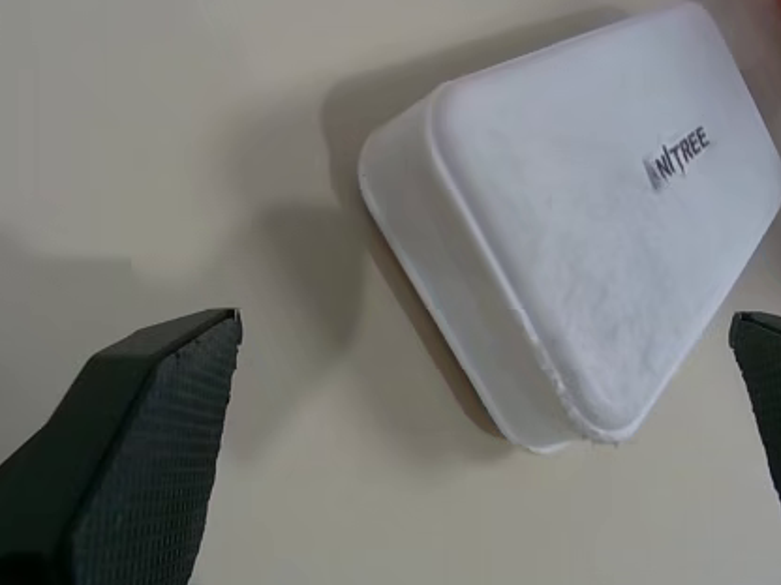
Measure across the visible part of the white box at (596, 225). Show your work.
Real size ≈ 7.5 cm
Opposite edges: (514, 60), (671, 374)
Apparent size = sqrt((671 - 514)^2 + (374 - 60)^2) = 351 px
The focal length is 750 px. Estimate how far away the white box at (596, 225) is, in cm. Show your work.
Depth = focal length * real size / apparent size = 750 * 7.5 / 351 = 16.0 cm
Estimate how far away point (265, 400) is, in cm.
12.9
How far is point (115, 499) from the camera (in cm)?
6.5
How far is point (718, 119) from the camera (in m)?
0.223
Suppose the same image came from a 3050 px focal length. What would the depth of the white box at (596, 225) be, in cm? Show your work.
Depth = focal length * real size / apparent size = 3050 * 7.5 / 351 = 65.2 cm
